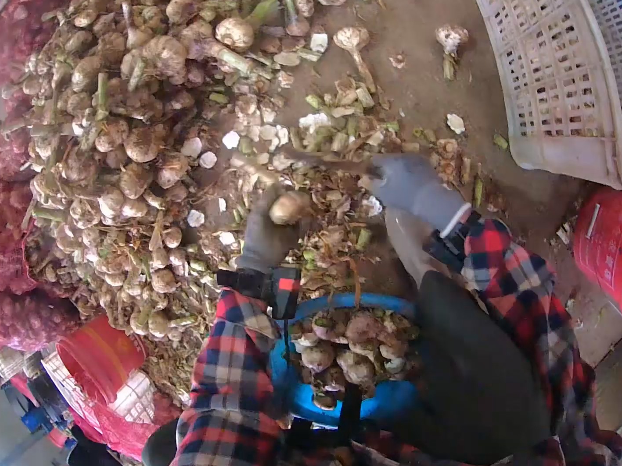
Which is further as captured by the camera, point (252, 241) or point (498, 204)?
point (498, 204)

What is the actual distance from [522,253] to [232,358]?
0.356m

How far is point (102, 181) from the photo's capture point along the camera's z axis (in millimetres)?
356

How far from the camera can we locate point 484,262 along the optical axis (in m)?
0.252

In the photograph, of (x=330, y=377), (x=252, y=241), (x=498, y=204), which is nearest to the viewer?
(x=252, y=241)

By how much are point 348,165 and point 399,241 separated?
0.176m

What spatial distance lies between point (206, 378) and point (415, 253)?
345 millimetres

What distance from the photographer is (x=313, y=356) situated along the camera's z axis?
45.6cm

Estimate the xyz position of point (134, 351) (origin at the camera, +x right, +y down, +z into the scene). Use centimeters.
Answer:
(-53.9, 36.8, 64.1)

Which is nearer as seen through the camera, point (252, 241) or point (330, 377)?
point (252, 241)

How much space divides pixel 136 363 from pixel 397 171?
0.905m

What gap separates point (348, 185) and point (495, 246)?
0.852 ft

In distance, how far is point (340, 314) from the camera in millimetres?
418

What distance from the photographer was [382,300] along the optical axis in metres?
0.382

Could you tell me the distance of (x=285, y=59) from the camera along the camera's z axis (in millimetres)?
403

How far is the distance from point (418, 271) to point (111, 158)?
533 mm

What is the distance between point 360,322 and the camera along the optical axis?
39.5cm

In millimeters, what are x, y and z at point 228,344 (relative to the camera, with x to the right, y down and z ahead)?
(-99, 135, 295)

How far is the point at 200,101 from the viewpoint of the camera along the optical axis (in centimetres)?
45.9

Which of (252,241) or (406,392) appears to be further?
(406,392)

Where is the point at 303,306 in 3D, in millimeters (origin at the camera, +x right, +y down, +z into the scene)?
(-11, 119, 429)

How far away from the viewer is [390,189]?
0.322 m

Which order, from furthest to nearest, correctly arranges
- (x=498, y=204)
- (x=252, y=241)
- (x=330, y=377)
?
(x=330, y=377)
(x=498, y=204)
(x=252, y=241)
